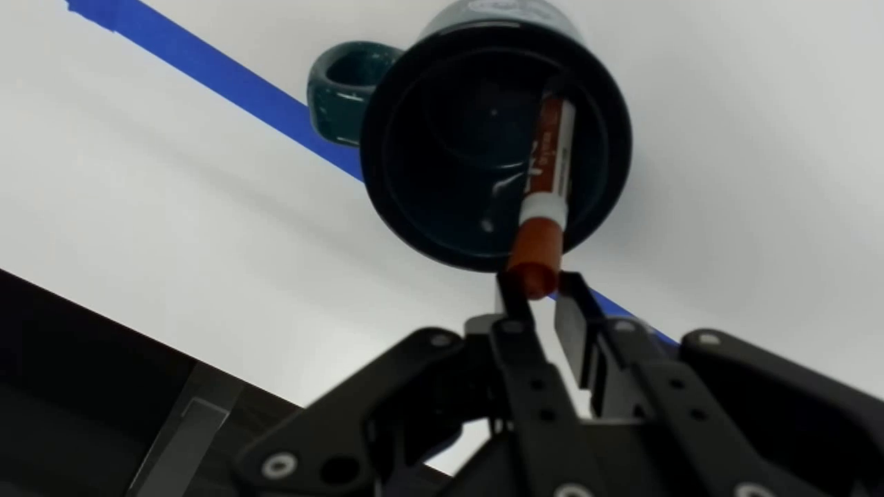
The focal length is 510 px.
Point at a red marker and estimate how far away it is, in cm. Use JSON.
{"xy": [535, 256], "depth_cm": 16.3}
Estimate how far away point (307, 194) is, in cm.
31.8
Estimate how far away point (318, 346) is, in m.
0.40
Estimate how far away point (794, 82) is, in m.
0.25
